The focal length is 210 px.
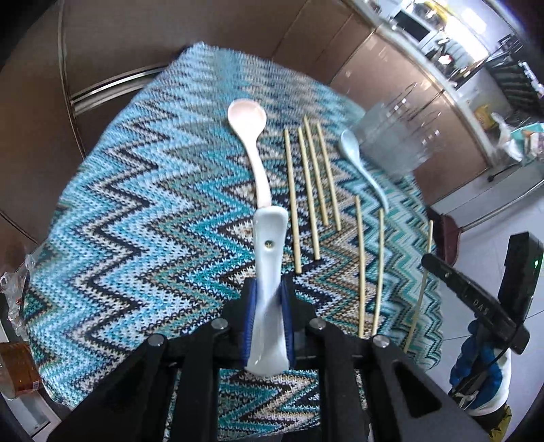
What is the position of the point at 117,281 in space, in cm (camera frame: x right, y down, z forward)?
(-11.4, 3.9, 12.2)

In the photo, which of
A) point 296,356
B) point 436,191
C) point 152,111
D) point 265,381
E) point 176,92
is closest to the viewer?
point 296,356

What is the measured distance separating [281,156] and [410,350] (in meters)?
0.327

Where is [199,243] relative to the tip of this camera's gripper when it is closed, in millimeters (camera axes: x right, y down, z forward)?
(-57, -23, 34)

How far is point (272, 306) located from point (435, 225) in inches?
35.22

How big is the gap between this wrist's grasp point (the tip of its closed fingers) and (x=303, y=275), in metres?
0.070

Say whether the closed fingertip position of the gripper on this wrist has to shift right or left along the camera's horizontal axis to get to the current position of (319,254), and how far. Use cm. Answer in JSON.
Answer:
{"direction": "right", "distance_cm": 5.0}

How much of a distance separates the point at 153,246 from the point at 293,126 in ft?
0.807

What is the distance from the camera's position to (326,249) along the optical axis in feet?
0.707

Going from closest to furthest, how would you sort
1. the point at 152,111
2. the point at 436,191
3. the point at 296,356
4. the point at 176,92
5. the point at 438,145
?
the point at 296,356, the point at 152,111, the point at 176,92, the point at 438,145, the point at 436,191

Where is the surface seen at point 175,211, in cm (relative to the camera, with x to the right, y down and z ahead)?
(-8.0, -1.5, 16.6)

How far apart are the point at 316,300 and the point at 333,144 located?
24.2 centimetres

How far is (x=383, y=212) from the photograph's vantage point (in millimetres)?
291

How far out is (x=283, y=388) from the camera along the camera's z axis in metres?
0.139

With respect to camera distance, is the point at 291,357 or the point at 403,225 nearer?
the point at 291,357

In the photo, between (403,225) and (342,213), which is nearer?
(342,213)

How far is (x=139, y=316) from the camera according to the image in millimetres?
123

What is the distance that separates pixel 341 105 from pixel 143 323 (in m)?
0.508

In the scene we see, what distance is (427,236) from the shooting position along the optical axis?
34.8 cm

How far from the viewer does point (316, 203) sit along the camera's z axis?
0.235 meters

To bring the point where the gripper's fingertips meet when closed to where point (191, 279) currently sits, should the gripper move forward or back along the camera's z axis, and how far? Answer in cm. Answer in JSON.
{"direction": "forward", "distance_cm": 2.0}

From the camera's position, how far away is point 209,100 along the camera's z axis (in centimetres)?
23.5

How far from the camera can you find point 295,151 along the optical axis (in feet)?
0.840

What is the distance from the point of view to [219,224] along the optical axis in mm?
178

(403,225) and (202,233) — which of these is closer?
(202,233)

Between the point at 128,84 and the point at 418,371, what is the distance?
1.640 ft

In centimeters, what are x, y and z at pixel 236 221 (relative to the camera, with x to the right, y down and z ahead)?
(-3.0, -0.6, 18.6)
